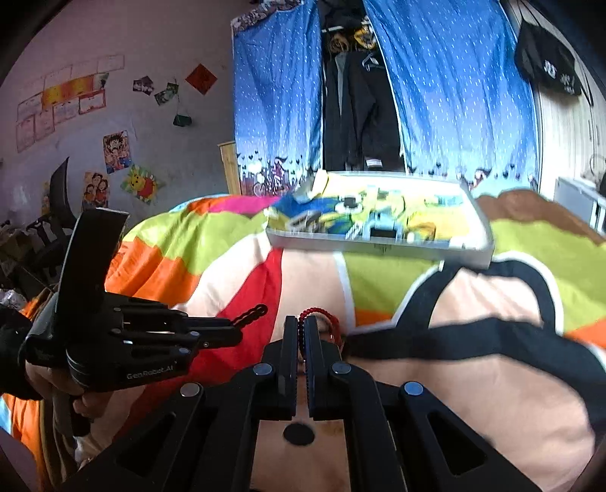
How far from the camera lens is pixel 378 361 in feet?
0.77

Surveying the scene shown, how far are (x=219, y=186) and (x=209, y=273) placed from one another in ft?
7.42

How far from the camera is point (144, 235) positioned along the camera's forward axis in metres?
0.59

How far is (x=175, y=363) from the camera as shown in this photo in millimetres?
123

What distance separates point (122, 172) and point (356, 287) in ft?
7.34

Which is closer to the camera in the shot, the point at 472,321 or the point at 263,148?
the point at 472,321

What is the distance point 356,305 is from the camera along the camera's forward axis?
28.6cm

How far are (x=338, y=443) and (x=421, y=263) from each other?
236 mm

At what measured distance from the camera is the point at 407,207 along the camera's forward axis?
1.296ft

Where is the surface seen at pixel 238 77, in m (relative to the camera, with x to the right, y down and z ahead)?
(-0.378, -1.149, 1.058)

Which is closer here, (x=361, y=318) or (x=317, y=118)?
(x=361, y=318)

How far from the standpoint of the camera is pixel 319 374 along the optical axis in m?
0.08

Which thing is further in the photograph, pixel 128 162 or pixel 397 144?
pixel 128 162

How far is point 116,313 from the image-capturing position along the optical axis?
138 millimetres

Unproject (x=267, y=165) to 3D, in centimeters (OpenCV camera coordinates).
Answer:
(-18.8, -58.2, 128.4)

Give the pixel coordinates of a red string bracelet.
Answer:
[320,314]

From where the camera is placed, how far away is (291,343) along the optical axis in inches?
3.88

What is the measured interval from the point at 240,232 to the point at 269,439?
390 millimetres
